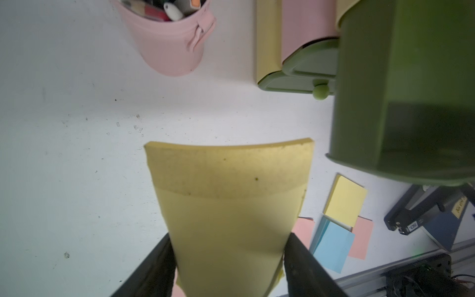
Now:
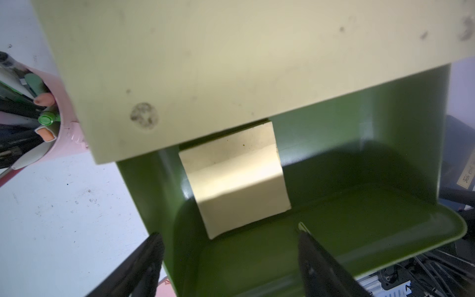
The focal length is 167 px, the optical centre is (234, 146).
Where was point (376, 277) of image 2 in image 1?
[384, 292]
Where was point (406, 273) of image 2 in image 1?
[412, 290]
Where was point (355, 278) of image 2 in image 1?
on the gripper
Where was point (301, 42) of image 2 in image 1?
out of view
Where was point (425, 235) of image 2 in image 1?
moved
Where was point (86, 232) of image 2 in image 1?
[115, 163]
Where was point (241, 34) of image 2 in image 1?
out of view
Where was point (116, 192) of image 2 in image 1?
[167, 128]
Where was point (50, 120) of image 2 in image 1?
out of view
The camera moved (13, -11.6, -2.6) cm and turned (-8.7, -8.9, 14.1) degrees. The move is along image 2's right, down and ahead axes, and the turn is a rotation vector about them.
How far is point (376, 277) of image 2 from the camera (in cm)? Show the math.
In image 1: (384, 292)
Lens distortion: small, but non-square pixels can throw off triangulation
Depth by eye ~ 36.7 cm
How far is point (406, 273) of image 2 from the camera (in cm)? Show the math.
In image 1: (412, 290)
Lens distortion: small, but non-square pixels can throw off triangulation
Depth by eye ~ 35.1 cm
